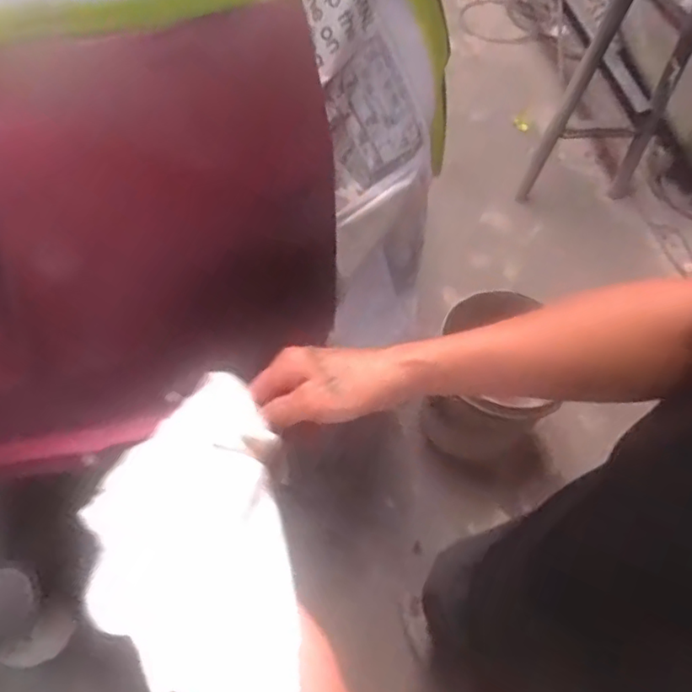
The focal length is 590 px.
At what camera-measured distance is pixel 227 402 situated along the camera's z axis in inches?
16.14

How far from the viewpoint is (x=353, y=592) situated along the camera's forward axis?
56.16 inches

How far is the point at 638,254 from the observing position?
1782 millimetres

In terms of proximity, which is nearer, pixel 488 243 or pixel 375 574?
pixel 375 574

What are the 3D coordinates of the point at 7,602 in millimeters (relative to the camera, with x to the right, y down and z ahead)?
(-620, 467, 1091)

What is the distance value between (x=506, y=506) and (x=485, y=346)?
3.640 feet

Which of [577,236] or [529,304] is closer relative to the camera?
[529,304]

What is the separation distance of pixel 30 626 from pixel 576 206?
1.722 m

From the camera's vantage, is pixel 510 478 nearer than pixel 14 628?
No

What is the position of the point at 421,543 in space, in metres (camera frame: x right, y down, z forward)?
(0.182, 0.477, 1.456)

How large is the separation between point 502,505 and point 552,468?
0.489 ft

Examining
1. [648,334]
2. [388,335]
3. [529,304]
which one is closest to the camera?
[648,334]

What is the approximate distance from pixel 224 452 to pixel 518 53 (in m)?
2.208

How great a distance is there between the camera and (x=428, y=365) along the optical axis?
1.469ft

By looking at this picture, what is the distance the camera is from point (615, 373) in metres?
0.445

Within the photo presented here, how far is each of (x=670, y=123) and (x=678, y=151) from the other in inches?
5.29

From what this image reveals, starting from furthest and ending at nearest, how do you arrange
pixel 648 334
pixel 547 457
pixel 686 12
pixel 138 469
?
1. pixel 686 12
2. pixel 547 457
3. pixel 648 334
4. pixel 138 469

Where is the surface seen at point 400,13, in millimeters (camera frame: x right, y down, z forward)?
(56, -342, 591)

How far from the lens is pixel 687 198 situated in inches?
70.21

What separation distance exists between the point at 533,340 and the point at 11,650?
1127 millimetres

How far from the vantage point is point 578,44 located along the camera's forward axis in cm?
195.7

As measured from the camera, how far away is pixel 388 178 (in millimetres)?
702

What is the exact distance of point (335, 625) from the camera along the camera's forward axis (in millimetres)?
1408
